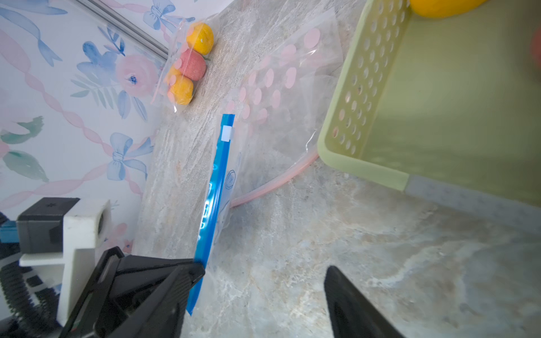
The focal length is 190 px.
I can touch the basket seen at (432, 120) with my fingertips by moving 16 centimetres to the right, 5 centimetres up and 12 centimetres forward.
Only counting the approach direction, the stiff blue zipper strip is forward of the fingertip plane by 9 centimetres.
From the hand's current position, the stiff blue zipper strip is to the left.
